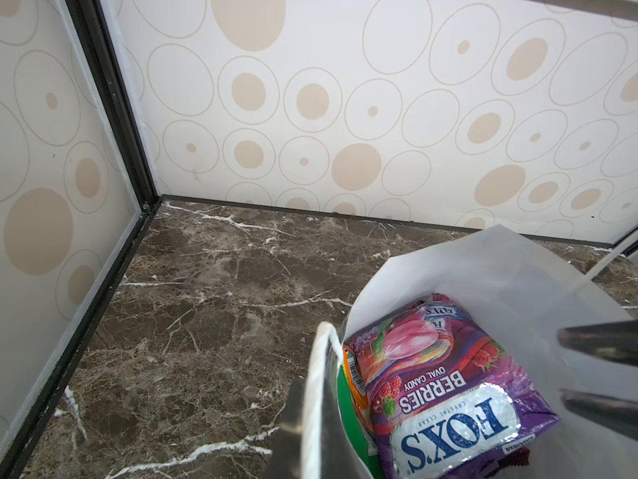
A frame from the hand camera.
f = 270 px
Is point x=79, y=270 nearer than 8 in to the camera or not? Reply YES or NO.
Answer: NO.
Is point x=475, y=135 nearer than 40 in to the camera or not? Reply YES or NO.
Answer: YES.
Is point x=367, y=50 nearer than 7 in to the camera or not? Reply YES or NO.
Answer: NO.
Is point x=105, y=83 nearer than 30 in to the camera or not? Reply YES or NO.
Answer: YES.
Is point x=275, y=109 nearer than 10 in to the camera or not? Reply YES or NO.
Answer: NO.
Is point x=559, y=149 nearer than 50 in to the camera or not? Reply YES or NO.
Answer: YES.
